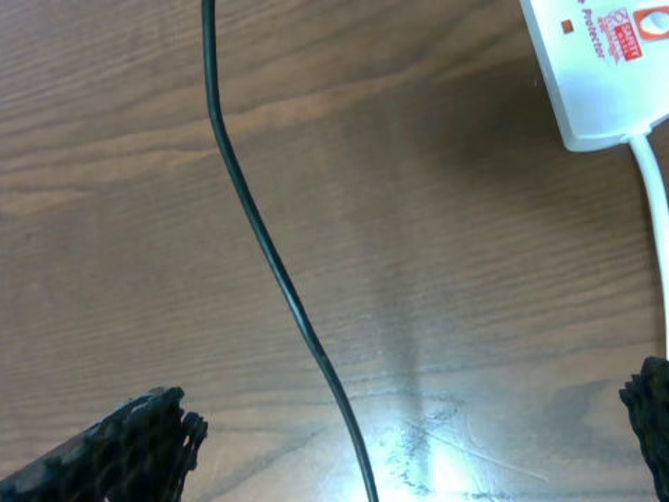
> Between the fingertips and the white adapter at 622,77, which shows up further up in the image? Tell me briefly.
In the image, the white adapter at 622,77 appears further up.
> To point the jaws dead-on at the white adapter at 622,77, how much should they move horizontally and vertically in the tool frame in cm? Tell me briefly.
Shift it 11.0 centimetres right and 5.7 centimetres up.
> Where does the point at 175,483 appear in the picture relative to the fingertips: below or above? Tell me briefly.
The point at 175,483 appears below the fingertips in the picture.
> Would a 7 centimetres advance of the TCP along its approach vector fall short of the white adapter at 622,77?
Yes.
